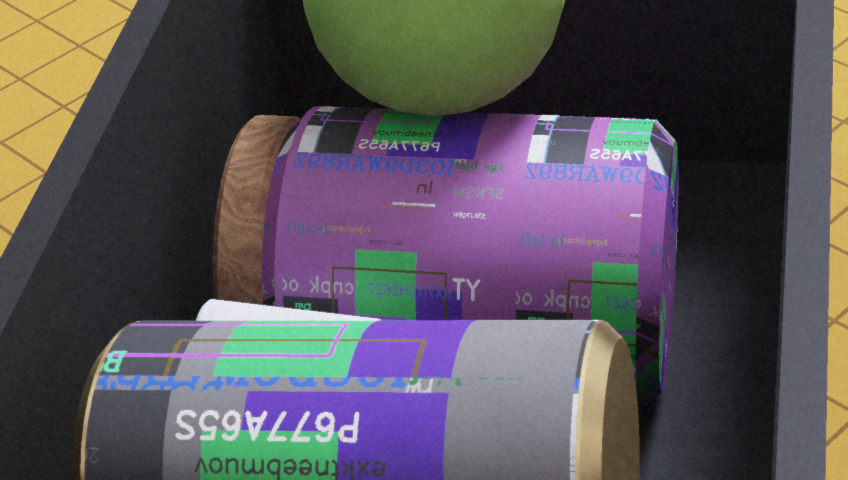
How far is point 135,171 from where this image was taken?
51.6cm

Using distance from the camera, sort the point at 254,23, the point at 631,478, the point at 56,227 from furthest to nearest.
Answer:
the point at 254,23
the point at 56,227
the point at 631,478

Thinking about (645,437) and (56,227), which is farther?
(645,437)

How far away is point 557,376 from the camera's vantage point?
39.6cm

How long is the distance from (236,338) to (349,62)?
0.118 metres

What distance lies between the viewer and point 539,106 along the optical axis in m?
0.645

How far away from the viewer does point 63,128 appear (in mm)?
700

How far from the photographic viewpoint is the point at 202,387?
0.414 meters

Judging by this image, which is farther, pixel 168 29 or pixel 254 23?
pixel 254 23

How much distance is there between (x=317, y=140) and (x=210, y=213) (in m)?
0.070

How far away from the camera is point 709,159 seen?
0.647 m

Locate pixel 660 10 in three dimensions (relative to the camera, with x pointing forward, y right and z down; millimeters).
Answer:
(611, 79, -76)

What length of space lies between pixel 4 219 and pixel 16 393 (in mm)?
228

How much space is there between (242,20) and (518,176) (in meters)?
0.141

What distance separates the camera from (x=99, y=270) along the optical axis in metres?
0.493

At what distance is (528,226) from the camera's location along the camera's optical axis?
0.508 metres

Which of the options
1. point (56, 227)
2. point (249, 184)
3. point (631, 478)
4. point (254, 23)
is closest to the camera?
point (631, 478)

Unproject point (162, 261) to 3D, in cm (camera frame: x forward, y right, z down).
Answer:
(54.3, -7.7, 0.6)

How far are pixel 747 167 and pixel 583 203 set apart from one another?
154 mm

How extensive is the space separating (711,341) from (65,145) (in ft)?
0.703

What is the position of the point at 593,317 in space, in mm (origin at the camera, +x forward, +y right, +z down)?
(506, 47, 21)

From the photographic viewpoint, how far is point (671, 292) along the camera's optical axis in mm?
562
